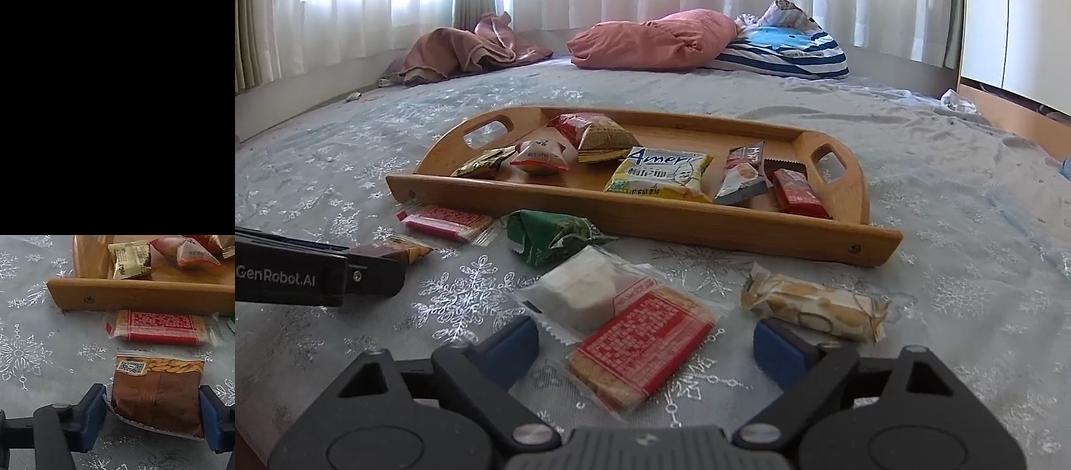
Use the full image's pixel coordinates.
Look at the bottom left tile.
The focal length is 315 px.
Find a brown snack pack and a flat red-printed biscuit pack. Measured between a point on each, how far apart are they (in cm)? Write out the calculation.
Brown snack pack: at (159, 394), depth ≈ 13.9 cm
Flat red-printed biscuit pack: at (162, 327), depth ≈ 21.9 cm
Offset across the image ≈ 2.8 cm
Depth offset = 21.9 − 13.9 = 8.0 cm
Straight-line distance = √(offset across the image² + depth offset²) = √(2.8² + 8.0²) = 8.5 cm
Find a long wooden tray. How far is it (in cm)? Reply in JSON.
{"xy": [222, 299], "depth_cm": 23.7}
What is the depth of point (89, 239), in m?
0.278
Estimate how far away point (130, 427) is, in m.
0.151
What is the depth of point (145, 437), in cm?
14.7
